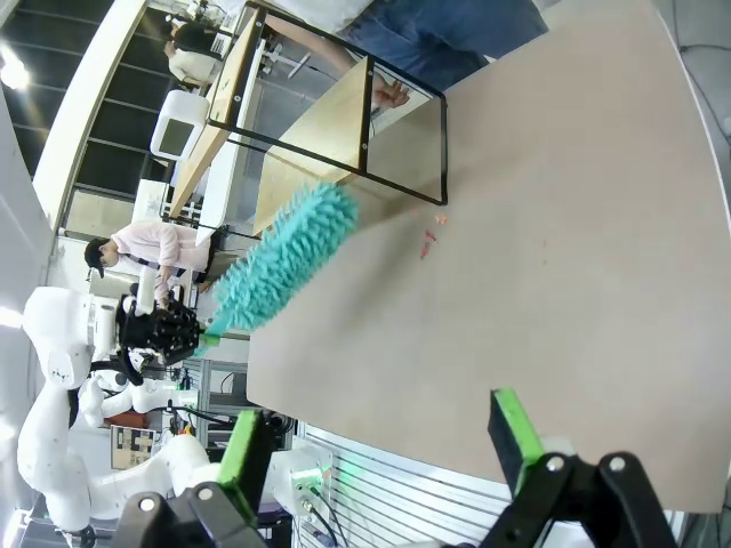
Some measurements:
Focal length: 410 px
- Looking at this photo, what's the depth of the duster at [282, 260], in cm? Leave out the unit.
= 58.4
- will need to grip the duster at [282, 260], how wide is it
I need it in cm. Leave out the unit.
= 9.6
